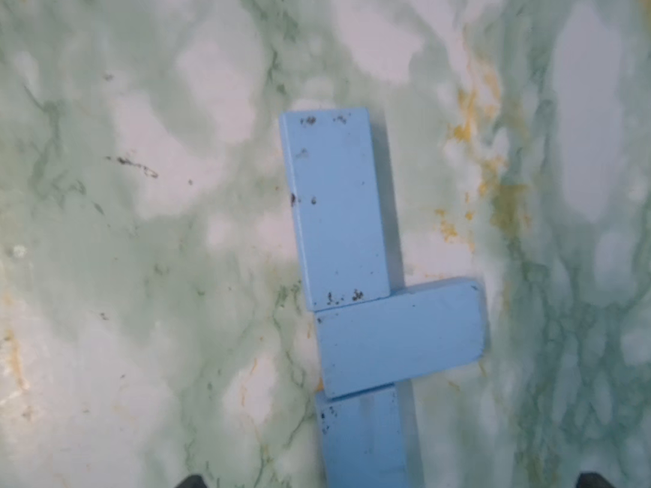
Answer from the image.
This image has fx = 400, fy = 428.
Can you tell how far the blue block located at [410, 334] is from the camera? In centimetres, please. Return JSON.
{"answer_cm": 14.2}
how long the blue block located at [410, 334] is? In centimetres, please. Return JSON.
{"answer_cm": 6.1}
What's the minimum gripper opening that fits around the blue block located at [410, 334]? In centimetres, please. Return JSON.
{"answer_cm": 2.8}
